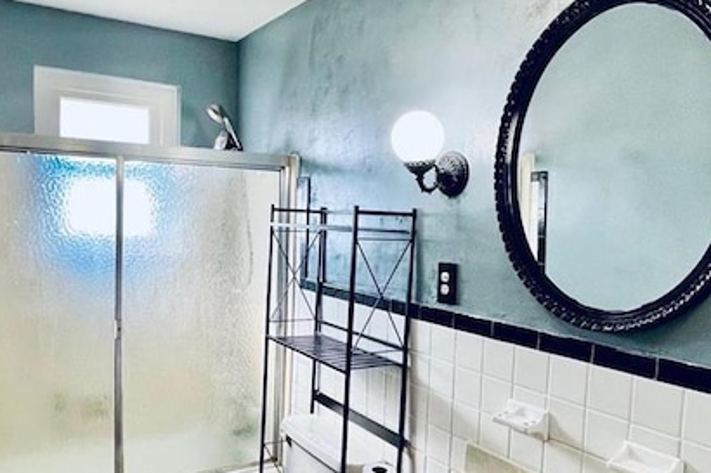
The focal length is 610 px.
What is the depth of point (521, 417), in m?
1.543
